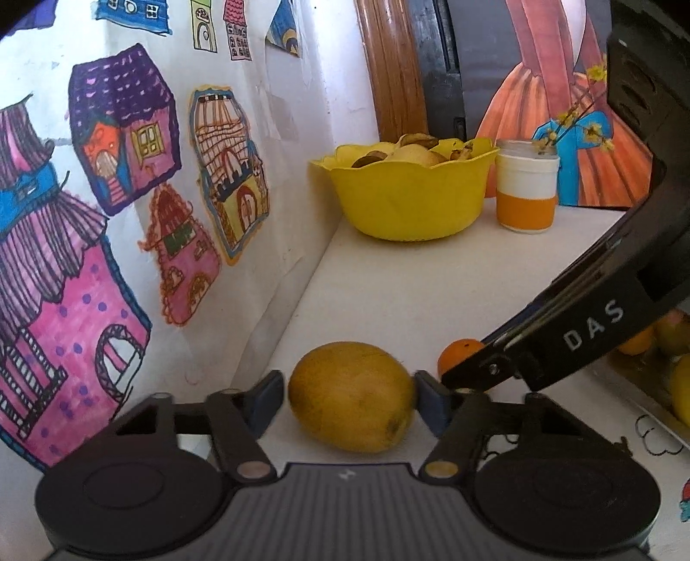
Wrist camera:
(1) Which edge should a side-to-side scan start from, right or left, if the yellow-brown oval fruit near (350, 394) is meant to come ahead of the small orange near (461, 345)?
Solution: Left
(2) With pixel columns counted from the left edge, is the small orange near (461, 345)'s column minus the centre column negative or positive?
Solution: Positive
